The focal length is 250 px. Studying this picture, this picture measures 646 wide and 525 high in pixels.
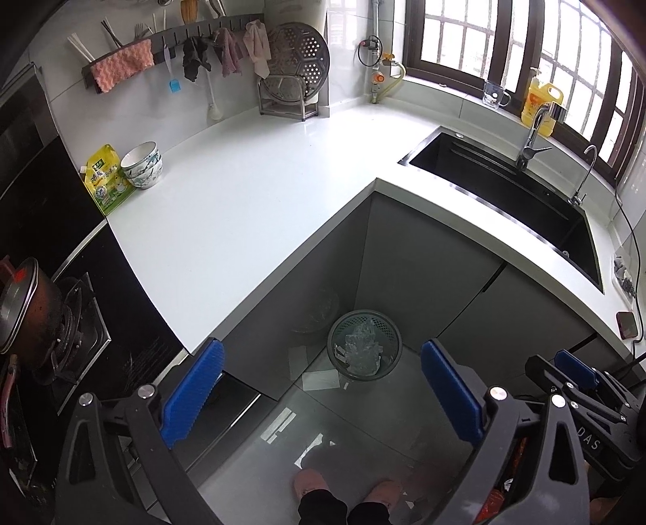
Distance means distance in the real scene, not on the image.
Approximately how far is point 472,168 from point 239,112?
873 millimetres

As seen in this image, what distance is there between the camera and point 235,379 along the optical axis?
1.538 feet

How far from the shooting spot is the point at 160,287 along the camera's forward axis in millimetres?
347

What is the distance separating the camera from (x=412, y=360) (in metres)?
1.03

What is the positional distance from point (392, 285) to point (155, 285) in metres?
0.66

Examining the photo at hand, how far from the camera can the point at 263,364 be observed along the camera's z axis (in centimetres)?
55.3

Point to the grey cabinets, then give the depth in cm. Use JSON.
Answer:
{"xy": [424, 258], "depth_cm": 60.2}

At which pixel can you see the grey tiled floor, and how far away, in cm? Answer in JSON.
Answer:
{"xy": [363, 423], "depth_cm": 87.5}

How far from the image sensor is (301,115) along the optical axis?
0.71 meters

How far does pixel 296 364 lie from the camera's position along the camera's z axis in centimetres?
80.3

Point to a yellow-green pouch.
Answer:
(105, 177)

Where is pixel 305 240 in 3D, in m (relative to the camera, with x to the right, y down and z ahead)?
(-0.029, -0.048, 0.400)

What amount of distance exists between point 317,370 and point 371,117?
3.406 ft

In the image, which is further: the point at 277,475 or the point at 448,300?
the point at 277,475

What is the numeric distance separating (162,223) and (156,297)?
190 millimetres

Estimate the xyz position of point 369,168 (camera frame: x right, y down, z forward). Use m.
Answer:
(0.108, -0.236, 0.531)

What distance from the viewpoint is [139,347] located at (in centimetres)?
28.2

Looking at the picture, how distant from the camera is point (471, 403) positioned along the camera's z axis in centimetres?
6.2

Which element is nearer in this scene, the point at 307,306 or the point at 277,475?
the point at 307,306

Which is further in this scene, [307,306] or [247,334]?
[307,306]
